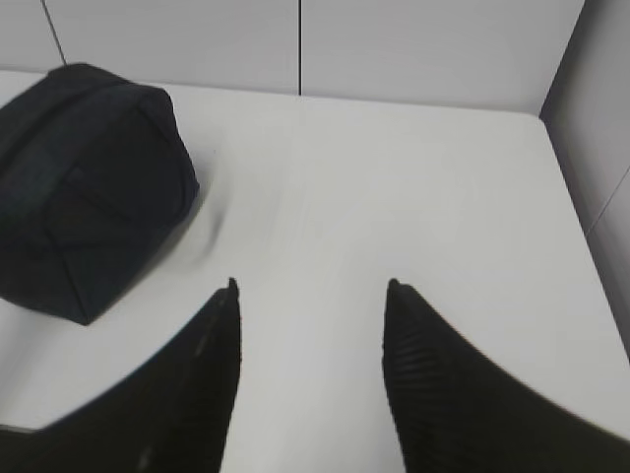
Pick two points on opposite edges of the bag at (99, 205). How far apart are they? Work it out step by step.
Physical size: about 25.1 cm
Edges: (99, 69), (99, 314)
Size in pixels = 314 - 69 = 245 px
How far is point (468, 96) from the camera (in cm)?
79.2
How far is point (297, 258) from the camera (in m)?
0.572
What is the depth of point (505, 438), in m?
0.062
